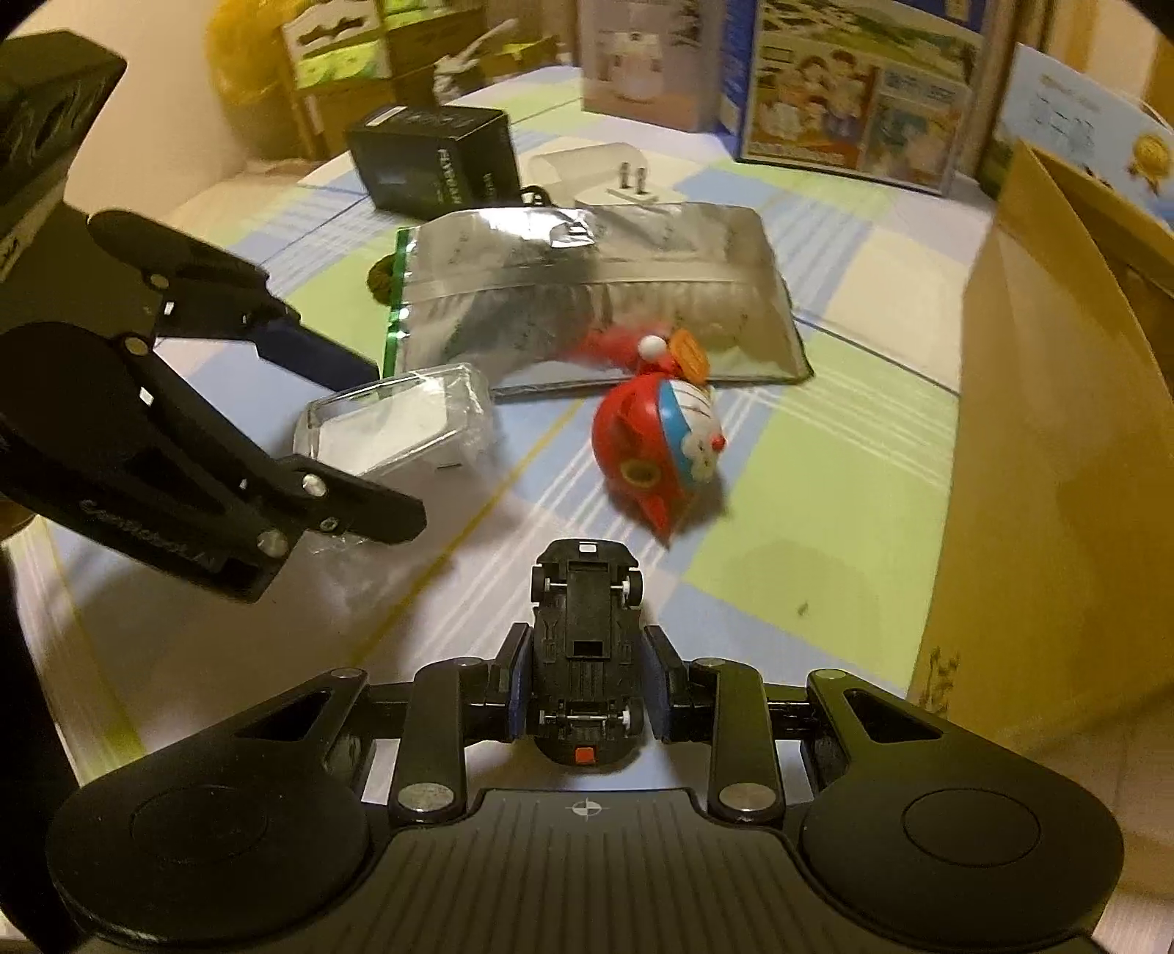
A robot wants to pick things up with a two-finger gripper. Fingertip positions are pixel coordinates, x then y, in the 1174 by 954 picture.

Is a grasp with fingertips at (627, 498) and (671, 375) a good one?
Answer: No

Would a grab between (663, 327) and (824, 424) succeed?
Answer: No

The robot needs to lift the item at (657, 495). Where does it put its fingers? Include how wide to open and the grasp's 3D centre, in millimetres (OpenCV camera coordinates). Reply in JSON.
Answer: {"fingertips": [[610, 516], [721, 369]], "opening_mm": 89, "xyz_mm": [33, -28, 204]}

